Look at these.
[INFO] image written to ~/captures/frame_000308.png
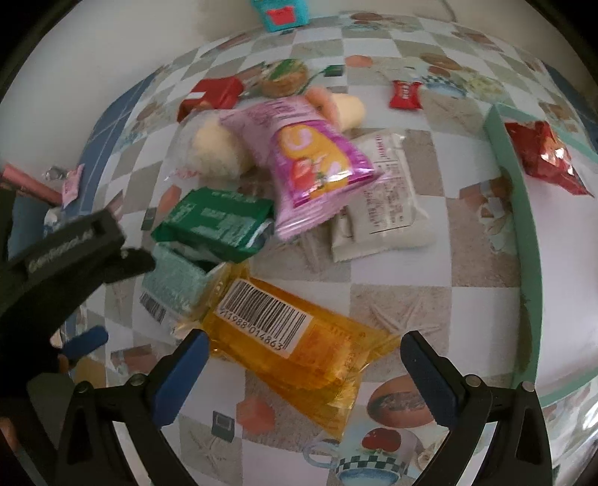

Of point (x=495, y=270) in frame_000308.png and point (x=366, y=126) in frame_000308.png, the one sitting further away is point (x=366, y=126) in frame_000308.png.
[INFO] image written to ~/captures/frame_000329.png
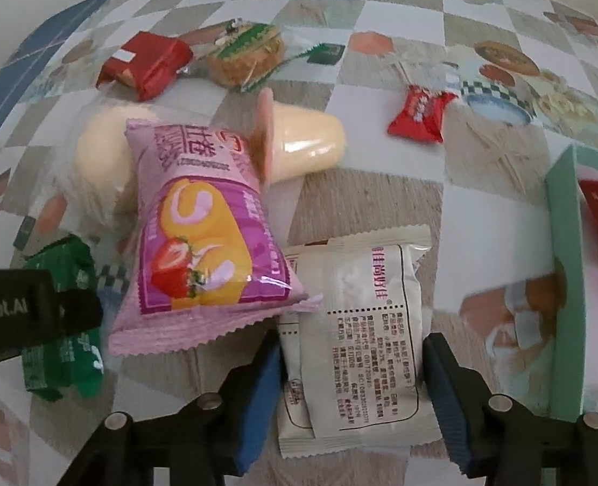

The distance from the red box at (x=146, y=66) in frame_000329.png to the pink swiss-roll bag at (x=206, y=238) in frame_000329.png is 16.8 cm.
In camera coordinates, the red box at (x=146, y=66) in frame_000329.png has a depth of 18.1 cm.
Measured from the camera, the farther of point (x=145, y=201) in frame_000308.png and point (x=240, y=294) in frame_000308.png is point (x=145, y=201) in frame_000308.png.
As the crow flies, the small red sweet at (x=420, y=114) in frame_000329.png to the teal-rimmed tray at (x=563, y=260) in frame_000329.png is 10.1 cm.
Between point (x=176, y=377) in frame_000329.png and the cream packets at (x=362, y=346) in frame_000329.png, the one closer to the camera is the cream packets at (x=362, y=346) in frame_000329.png.
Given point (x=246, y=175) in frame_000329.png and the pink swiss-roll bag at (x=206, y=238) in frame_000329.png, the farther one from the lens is point (x=246, y=175) in frame_000329.png.
